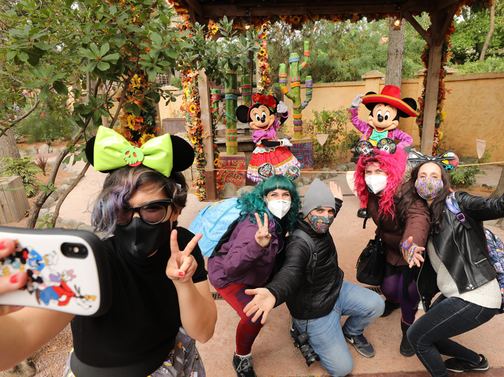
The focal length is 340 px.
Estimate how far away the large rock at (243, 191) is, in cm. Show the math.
Opposite edges: (236, 194), (254, 187)
Real span ~ 38.8 cm
Span in the image = sqrt((254 - 236)**2 + (194 - 187)**2) = 19 px
Depth = focal length * real span / span in the image = 340 * 38.8 / 19 = 694.3 cm
